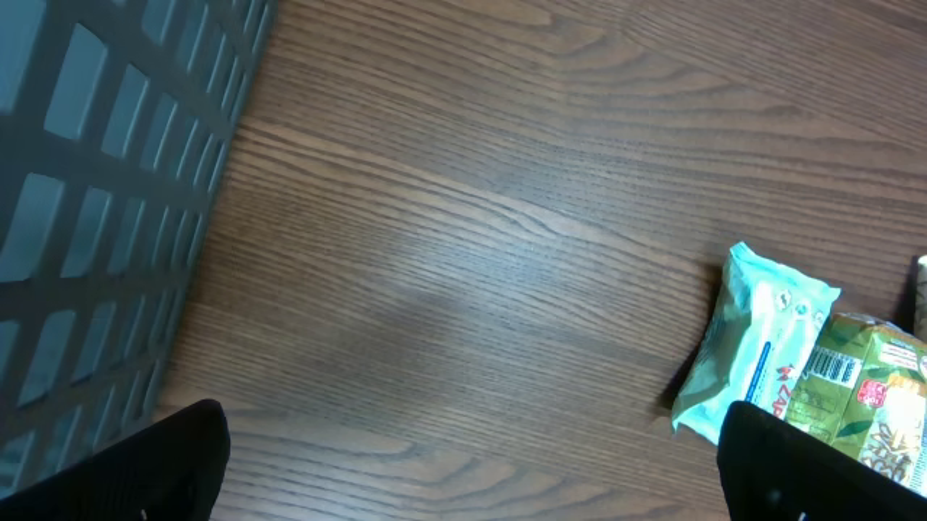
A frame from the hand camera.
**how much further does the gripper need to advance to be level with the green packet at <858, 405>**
15.3 centimeters

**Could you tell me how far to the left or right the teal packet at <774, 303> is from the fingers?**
right 18.9 centimeters

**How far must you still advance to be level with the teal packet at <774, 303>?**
17.4 centimeters

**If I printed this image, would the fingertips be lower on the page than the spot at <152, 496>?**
no

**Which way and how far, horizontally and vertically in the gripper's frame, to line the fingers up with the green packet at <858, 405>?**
right 24.7 centimeters, down 13.7 centimeters

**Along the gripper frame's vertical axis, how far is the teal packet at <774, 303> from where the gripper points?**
down 7.6 centimeters

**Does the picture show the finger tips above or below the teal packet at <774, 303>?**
below

